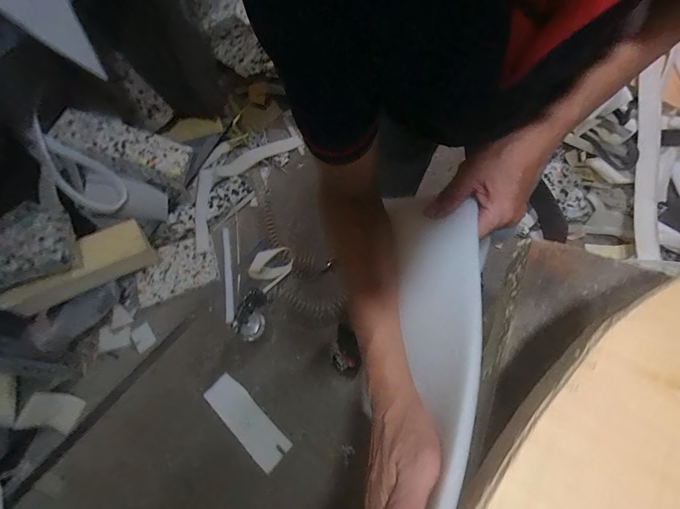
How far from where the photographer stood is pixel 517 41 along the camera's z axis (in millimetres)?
197

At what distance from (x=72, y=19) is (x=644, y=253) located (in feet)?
5.733

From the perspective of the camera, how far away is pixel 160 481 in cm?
95.0

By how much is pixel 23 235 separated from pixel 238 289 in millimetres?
670

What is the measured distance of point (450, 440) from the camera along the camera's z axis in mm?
227

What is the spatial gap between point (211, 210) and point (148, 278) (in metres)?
0.368

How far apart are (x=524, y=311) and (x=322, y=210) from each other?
1.075 m

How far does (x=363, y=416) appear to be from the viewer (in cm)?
102.0

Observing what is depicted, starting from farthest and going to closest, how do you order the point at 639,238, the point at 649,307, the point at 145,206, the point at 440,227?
the point at 145,206
the point at 639,238
the point at 440,227
the point at 649,307

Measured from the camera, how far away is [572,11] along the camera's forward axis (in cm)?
17.6

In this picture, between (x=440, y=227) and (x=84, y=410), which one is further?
(x=84, y=410)

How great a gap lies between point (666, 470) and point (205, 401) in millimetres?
1154

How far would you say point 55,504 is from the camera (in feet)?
3.166

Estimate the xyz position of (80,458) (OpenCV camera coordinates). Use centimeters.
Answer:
(-81.3, 63.8, 100.9)

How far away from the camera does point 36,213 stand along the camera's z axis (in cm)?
105.3

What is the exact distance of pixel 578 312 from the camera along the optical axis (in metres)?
0.390

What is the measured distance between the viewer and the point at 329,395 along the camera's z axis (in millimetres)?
1049

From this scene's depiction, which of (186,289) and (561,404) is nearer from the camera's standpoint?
(561,404)

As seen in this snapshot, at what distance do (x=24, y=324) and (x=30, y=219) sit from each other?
331 mm

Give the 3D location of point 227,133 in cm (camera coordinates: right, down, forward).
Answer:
(-54.8, -59.1, 157.7)

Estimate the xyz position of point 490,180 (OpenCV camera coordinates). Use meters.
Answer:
(0.143, -0.071, 0.308)

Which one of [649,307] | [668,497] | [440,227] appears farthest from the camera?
[440,227]
